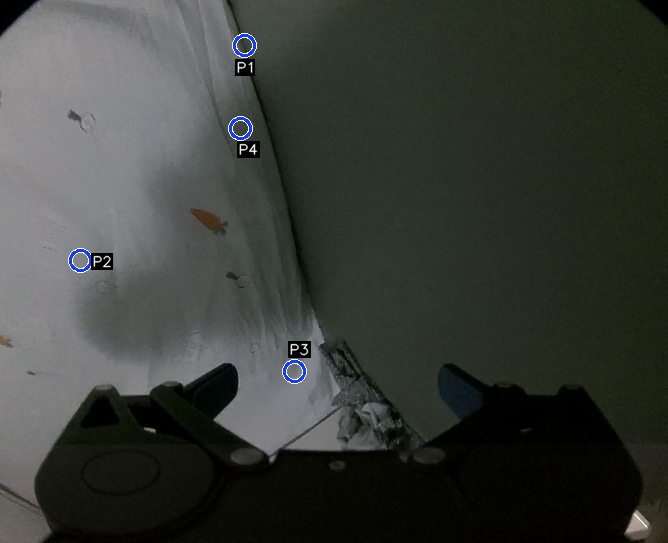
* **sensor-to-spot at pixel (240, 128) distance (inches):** 16
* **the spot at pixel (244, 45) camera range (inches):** 13
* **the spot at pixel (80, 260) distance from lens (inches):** 15
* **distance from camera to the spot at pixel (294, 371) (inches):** 30
